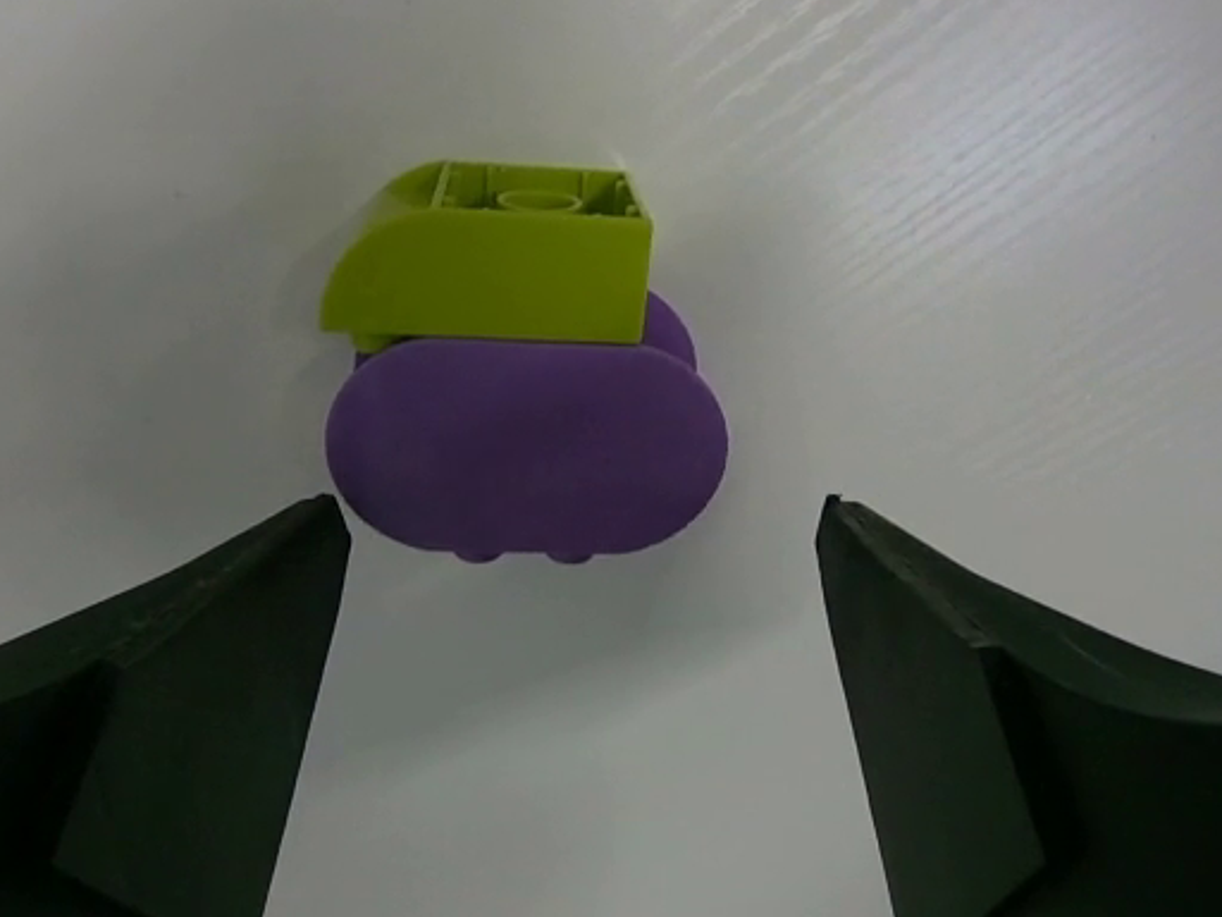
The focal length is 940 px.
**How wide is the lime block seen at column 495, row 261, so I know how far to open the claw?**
4.4 cm

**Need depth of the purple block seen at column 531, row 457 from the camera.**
14.8 cm

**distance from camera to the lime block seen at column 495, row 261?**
13.4 cm

